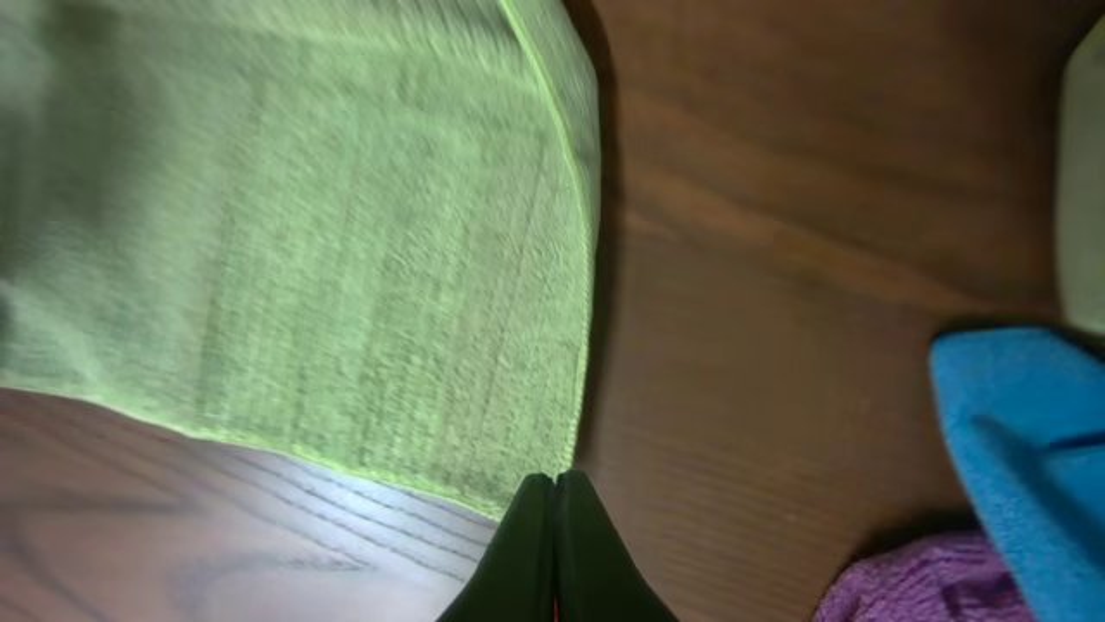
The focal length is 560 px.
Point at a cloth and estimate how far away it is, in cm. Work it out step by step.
Location: (1019, 379)
Endpoints: (1017, 329), (1017, 581)
Apparent size = 581 - 329 = 252 px
True size ≈ 8.9 cm
Distance from the camera = focal length * true size / apparent size = 560 * 8.9 / 252 = 19.8 cm
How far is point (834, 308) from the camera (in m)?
0.224
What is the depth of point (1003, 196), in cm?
21.5
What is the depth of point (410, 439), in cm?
24.5
